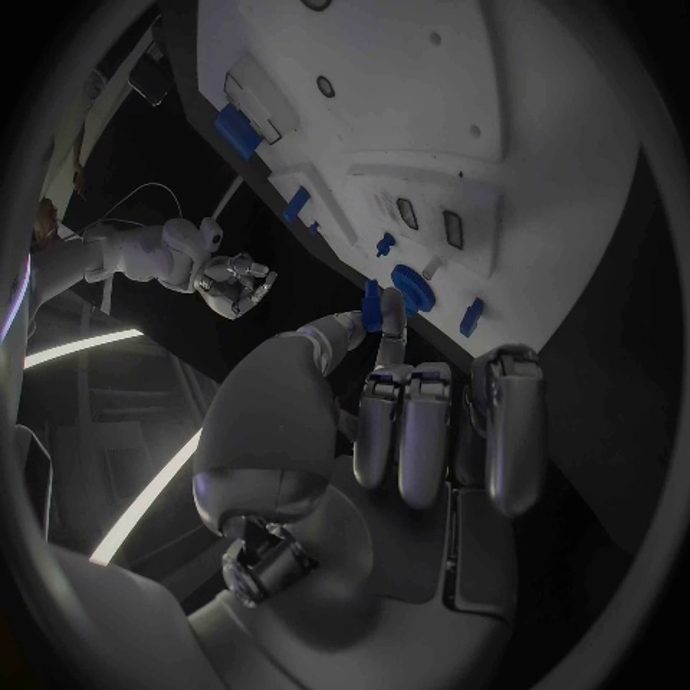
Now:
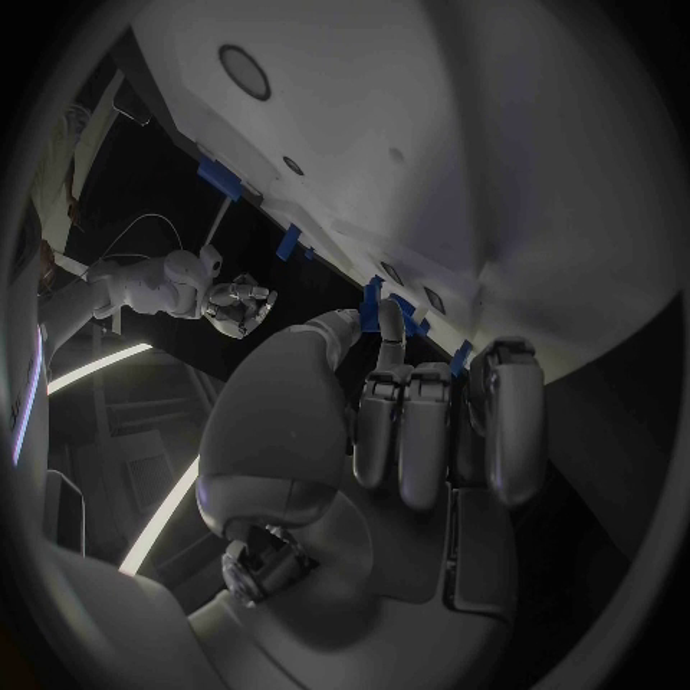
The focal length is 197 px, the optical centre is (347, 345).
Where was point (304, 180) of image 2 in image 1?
[332, 105]
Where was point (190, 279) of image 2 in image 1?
[188, 248]
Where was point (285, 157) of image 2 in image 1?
[320, 77]
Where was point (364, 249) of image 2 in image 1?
[379, 189]
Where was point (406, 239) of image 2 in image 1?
[431, 142]
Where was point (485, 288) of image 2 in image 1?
[504, 197]
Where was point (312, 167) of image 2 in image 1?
[347, 81]
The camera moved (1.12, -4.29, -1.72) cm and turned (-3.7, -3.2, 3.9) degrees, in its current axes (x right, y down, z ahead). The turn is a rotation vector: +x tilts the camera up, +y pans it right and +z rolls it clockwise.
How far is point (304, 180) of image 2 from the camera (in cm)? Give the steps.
In image 1: (332, 105)
Lens distortion: too large to triangulate
Depth ≈ 9.2 cm
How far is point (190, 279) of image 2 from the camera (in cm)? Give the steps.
In image 1: (188, 248)
Lens distortion: too large to triangulate
Depth ≈ 30.3 cm
